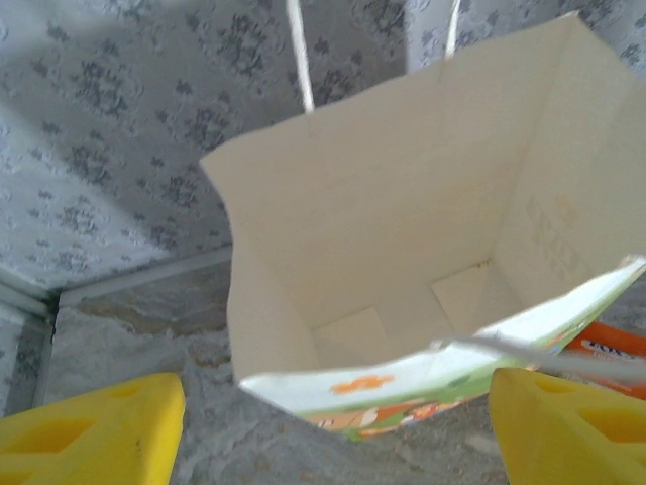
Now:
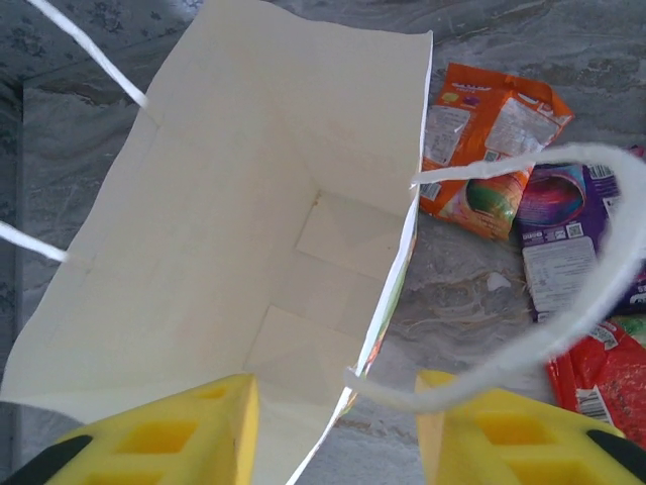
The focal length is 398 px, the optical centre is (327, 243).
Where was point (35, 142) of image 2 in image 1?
[62, 379]
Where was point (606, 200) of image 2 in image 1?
out of view
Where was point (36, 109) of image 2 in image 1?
[70, 335]
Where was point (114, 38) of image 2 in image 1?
[166, 254]
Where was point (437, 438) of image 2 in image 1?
on the gripper
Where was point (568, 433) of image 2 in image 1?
on the gripper
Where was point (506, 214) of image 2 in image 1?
out of view
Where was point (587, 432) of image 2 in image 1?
on the gripper
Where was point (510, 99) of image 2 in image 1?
out of view
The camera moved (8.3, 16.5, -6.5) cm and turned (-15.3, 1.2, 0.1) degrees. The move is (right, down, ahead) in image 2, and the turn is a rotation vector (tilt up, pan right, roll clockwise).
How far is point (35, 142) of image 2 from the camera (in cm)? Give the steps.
Same point in image 1: (62, 379)
Lens distortion: small
Corrected for the turn = (62, 379) rotated by (15.3, -1.2, -0.1) degrees = (64, 269)
Shift in y = 269 - 142 = 127 px
Pixels from centre = 269 - 243 = 26 px
Depth = (focal length * move down - pixels from centre * move ahead) / shift = (398 * 16.5 - 26 * (-6.5)) / 127 = (6567 - (-169)) / 127 = 6736 / 127 = 53.0 cm
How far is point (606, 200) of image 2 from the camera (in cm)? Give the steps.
Same point in image 1: out of view, so can't triangulate
Estimated depth ~ 35.7 cm
